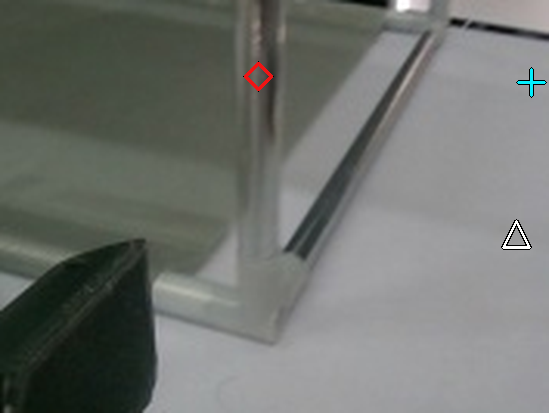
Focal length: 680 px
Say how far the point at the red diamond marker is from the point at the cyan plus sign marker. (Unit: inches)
The distance is about 9.5 inches.

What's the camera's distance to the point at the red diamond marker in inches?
That's 5.5 inches.

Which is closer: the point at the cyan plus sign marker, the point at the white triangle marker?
The point at the white triangle marker is closest.

